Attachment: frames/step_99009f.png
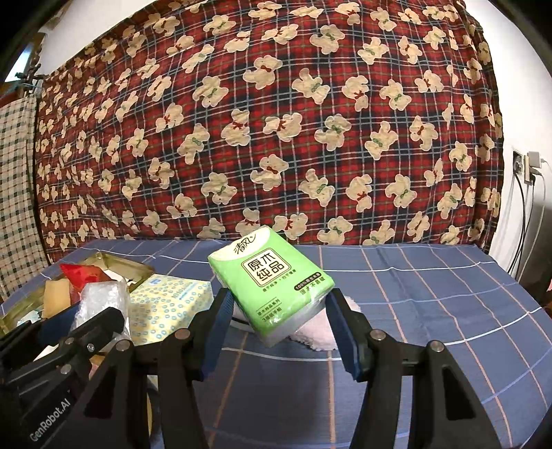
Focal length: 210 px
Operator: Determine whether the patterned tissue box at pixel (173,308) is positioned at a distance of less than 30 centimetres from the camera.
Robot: Yep.
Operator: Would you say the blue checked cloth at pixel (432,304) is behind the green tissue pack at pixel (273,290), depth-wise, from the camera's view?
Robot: Yep.
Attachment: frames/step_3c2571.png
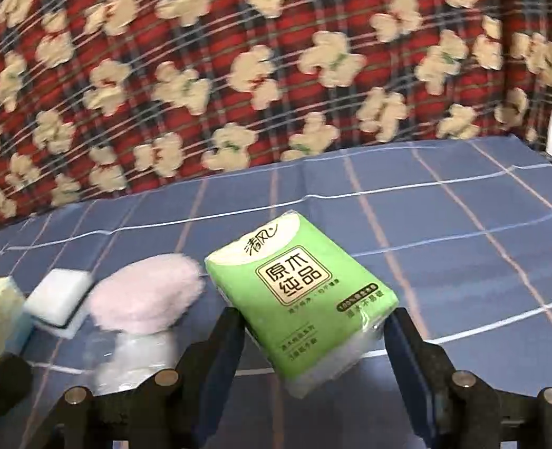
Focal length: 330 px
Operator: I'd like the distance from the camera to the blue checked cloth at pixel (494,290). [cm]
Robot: Approx. 18 centimetres.
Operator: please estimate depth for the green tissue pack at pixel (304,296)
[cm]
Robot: Approx. 11 centimetres.
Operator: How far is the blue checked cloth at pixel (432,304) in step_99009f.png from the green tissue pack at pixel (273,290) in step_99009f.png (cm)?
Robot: Approx. 26 centimetres.
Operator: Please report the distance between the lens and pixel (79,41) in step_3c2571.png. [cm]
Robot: Approx. 30 centimetres.
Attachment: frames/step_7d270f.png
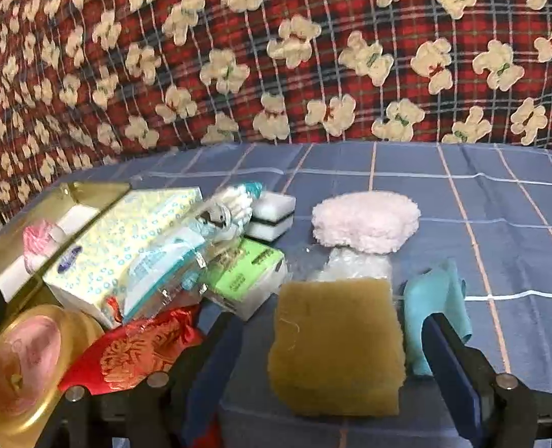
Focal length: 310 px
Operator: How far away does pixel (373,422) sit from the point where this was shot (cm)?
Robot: Approx. 12 centimetres.
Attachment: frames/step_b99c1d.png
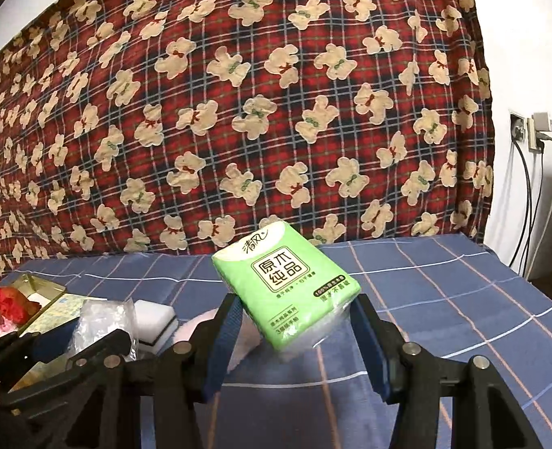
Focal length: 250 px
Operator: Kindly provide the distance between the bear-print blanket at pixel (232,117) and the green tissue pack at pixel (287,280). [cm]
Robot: Approx. 34 centimetres.
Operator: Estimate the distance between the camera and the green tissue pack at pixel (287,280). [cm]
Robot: Approx. 11 centimetres.
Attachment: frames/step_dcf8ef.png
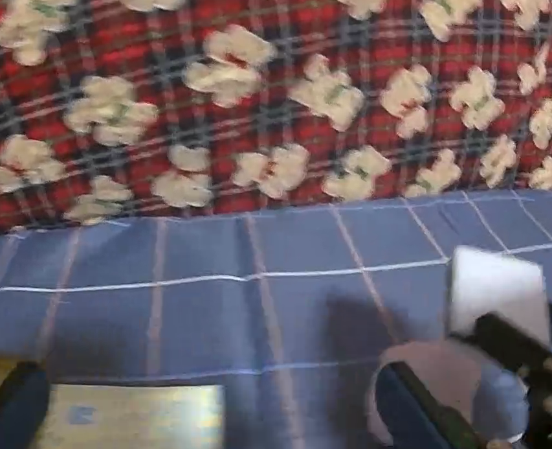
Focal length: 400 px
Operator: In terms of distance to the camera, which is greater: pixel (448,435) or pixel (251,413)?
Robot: Pixel (251,413).
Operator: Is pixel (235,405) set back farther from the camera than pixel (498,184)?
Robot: Nope.
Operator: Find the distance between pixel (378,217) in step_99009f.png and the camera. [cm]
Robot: Approx. 42 centimetres.
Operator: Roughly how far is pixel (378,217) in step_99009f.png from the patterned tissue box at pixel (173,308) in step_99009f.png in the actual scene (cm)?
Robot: Approx. 42 centimetres.
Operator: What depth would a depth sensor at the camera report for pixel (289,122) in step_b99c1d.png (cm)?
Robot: Approx. 39 centimetres.
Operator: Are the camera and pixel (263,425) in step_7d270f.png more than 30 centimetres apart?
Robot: Nope.
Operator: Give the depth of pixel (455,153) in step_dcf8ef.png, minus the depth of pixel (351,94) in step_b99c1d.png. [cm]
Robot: 6 centimetres.
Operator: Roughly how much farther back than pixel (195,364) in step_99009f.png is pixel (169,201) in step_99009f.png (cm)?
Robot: Approx. 37 centimetres.
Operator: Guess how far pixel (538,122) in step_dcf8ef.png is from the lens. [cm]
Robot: Approx. 43 centimetres.
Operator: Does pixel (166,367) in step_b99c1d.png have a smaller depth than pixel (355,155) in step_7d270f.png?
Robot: Yep.
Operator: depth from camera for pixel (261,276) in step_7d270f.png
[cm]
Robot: Approx. 20 centimetres.
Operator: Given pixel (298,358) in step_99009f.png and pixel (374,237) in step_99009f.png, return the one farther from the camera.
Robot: Pixel (374,237) in step_99009f.png.
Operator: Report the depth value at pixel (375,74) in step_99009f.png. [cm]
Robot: Approx. 30 centimetres.
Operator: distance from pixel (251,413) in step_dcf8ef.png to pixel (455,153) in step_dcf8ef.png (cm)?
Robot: Approx. 37 centimetres.
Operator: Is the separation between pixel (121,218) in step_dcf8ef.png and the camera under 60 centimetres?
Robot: Yep.
